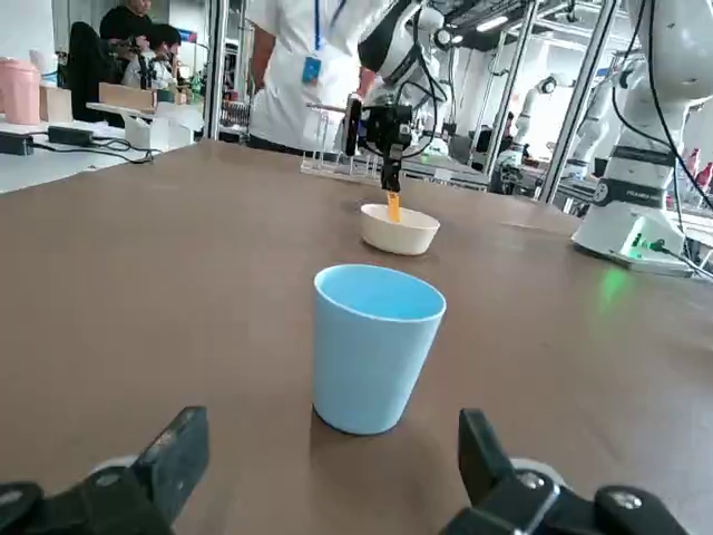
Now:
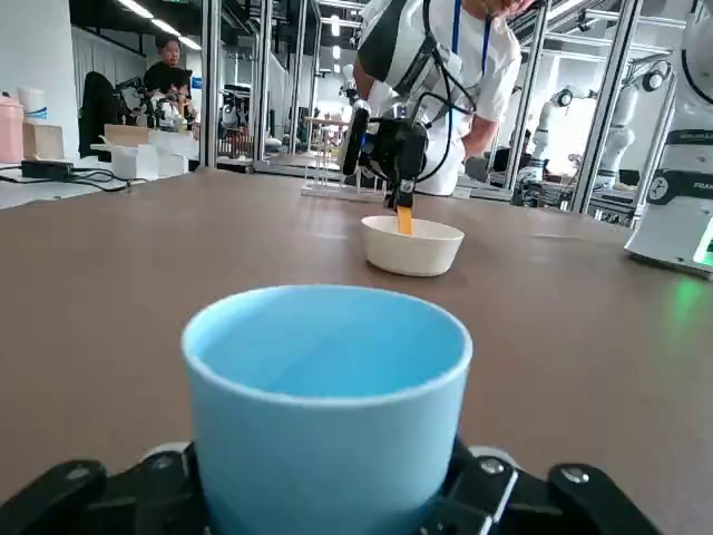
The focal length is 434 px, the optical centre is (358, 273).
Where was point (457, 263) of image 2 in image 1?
[433, 246]
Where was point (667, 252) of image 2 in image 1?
[602, 245]
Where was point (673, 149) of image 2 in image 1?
[613, 161]
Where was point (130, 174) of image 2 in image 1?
[145, 144]
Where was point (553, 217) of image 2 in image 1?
[520, 207]
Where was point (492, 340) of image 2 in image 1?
[453, 303]
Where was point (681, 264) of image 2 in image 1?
[611, 255]
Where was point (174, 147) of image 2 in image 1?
[181, 119]
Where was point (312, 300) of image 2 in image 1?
[358, 271]
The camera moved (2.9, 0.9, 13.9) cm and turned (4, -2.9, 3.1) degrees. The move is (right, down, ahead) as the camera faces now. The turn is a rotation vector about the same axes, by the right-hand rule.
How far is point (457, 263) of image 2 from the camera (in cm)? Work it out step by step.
Same point in image 1: (433, 246)
Lens distortion: small
Without the rotation = (433, 246) rotated by (-4, 2.9, -3.1) degrees = (455, 272)
Disparity in y = 272 - 263 = 9 px, too small to triangulate
Estimated depth: about 54.7 cm
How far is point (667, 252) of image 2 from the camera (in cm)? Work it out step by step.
Same point in image 1: (602, 245)
Lens distortion: small
Without the rotation = (602, 245) rotated by (-4, 2.9, -3.1) degrees = (630, 261)
Disparity in x = 630 - 667 = -37 px
Pixels from centre = 630 - 358 = 272 px
Depth = (focal length * move right - pixels from centre * move ahead) / disparity = (434 * 2.9 - 272 * 13.9) / (-37) = (1258.6 - 3780.8) / (-37) = -2522.2 / (-37) = 68.2 cm
